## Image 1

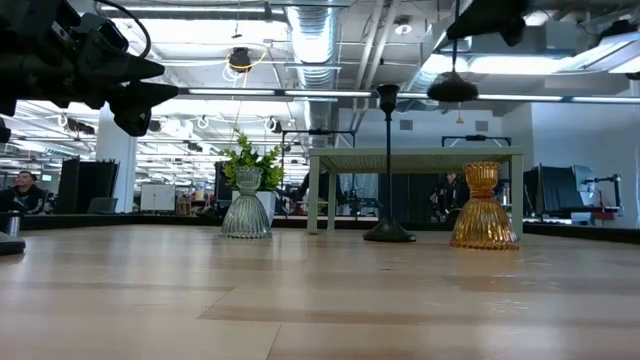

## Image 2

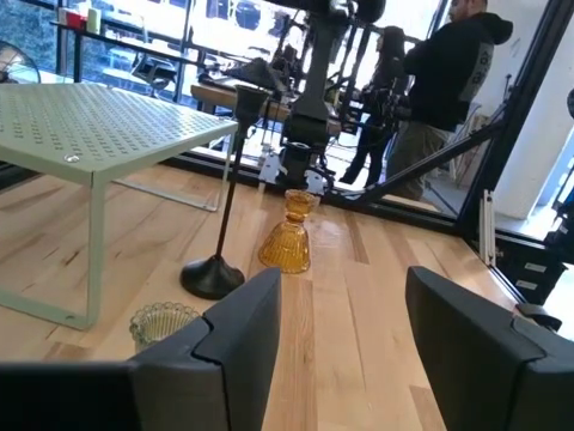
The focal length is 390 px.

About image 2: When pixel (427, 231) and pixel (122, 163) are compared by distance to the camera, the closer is pixel (122, 163).
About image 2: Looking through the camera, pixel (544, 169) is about 339.2 centimeters away.
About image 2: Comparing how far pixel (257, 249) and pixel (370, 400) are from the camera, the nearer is pixel (370, 400).
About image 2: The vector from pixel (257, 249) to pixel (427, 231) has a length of 42.3 centimeters.
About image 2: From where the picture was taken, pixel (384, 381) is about 36.1 centimeters away.
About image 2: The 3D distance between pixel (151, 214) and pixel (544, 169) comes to 382.8 centimeters.
